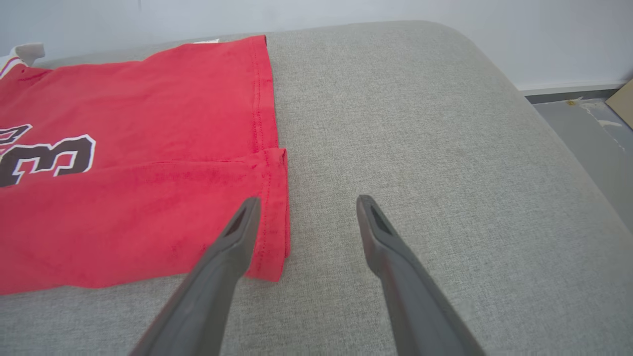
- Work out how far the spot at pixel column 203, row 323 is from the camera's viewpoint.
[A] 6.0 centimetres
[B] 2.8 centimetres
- A
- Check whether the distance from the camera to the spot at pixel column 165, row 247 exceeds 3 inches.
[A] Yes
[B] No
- A
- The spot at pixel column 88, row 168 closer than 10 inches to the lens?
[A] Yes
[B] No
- A
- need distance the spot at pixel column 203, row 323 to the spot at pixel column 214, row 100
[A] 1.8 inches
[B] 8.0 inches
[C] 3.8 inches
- B
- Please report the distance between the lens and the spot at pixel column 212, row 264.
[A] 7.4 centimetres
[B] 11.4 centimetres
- A
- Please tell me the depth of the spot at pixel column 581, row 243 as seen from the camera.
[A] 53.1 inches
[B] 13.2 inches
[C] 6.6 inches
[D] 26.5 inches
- C
